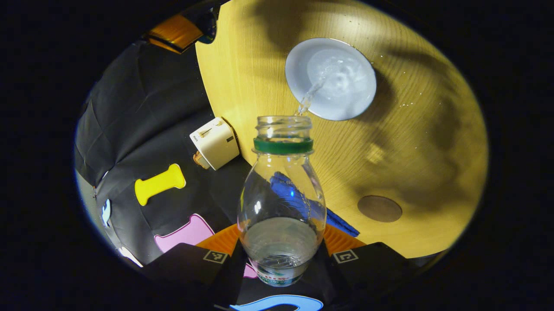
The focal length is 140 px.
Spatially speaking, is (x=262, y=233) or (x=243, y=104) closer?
(x=262, y=233)

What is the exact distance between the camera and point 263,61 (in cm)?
18.4

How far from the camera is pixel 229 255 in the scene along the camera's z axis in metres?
0.064

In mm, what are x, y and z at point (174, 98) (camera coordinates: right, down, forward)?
(-466, -302, 438)

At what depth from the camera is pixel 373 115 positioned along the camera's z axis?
12.8 cm

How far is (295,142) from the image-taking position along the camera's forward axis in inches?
3.01

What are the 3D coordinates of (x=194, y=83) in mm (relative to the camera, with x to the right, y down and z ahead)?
(-417, -422, 499)

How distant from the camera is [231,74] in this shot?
0.918 feet

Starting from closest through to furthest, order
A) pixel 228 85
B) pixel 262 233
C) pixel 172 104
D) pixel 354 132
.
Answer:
pixel 262 233
pixel 354 132
pixel 228 85
pixel 172 104

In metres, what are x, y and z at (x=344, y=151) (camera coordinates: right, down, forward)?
(0.111, -0.010, 0.206)

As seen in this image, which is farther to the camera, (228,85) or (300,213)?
(228,85)

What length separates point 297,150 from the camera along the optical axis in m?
0.077

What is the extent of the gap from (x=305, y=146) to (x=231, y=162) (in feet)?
1.715

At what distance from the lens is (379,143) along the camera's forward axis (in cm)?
14.4

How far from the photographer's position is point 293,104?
22.1cm

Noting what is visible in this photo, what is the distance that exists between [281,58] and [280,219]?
23.2cm

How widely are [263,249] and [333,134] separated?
7.74 inches

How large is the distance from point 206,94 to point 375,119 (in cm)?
68.5

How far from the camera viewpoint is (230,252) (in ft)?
0.226

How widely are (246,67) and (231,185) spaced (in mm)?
437

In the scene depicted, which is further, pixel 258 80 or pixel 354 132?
pixel 258 80

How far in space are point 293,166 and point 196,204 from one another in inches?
18.83

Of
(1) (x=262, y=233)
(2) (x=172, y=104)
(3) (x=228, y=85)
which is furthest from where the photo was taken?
(2) (x=172, y=104)
